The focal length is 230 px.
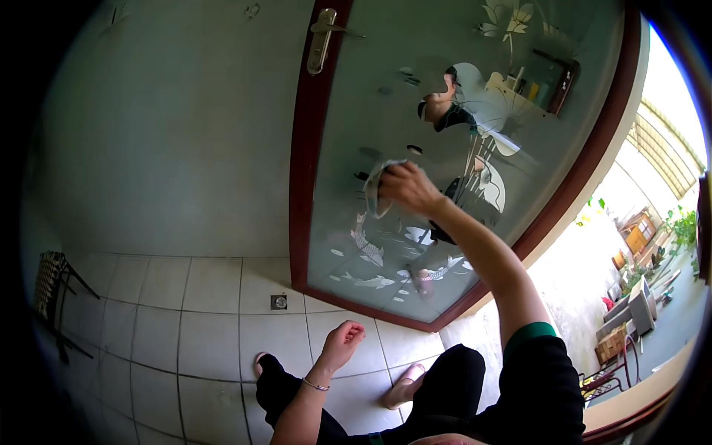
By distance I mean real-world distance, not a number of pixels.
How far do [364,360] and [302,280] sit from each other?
0.45m

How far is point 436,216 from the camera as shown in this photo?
1.437 ft

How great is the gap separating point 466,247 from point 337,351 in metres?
0.33

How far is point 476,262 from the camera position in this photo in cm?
38.1

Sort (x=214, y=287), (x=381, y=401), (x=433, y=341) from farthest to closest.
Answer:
1. (x=433, y=341)
2. (x=214, y=287)
3. (x=381, y=401)

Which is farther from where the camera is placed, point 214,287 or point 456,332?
point 456,332

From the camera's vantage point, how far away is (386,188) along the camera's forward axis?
475mm

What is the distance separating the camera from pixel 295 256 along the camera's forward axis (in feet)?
2.69

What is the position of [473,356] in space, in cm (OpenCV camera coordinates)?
(30.5, 36.8, 52.5)

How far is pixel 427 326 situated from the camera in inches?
39.47

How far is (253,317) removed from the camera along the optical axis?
0.87 m

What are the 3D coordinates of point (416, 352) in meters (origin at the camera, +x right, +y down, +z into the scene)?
(0.232, 0.581, 0.931)

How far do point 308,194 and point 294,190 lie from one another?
0.04m

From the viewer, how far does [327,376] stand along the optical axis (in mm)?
369

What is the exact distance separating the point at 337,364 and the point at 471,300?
2.080ft

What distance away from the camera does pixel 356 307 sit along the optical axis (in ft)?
3.39

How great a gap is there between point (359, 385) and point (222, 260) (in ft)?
2.90

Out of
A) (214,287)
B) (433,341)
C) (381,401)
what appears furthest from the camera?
(433,341)

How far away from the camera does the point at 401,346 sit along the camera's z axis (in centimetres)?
94.8

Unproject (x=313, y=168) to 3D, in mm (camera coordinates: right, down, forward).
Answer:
(-135, -151, 553)

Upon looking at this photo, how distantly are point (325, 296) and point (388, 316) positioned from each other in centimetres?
31.3
